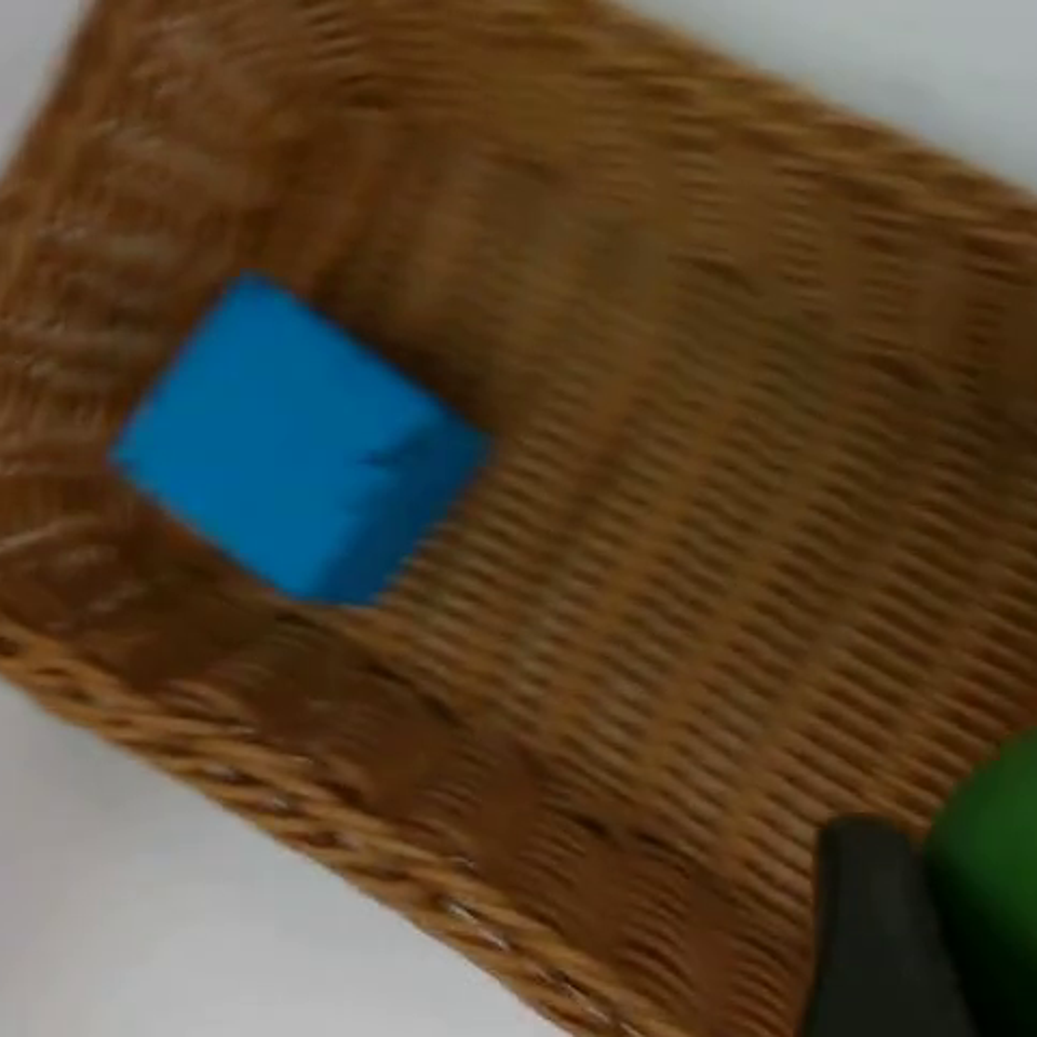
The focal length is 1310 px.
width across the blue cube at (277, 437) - 7 centimetres
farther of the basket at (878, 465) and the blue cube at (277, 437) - the basket
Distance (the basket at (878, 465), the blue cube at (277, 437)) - 14 centimetres
